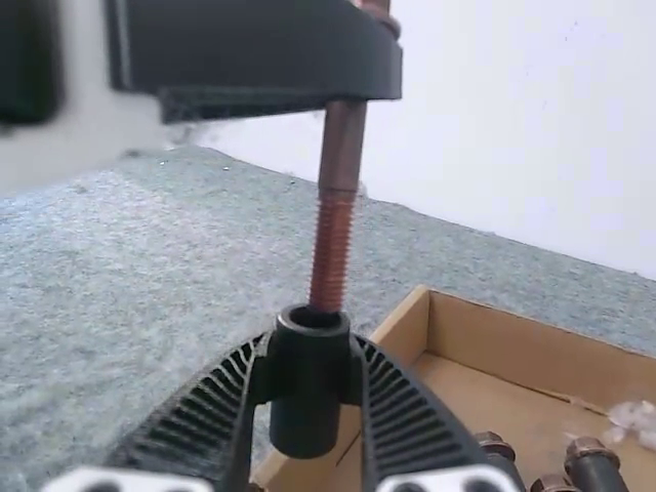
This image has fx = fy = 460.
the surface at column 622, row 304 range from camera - 31.8 centimeters
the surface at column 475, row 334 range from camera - 24.0 centimeters
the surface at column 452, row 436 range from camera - 8.7 centimeters
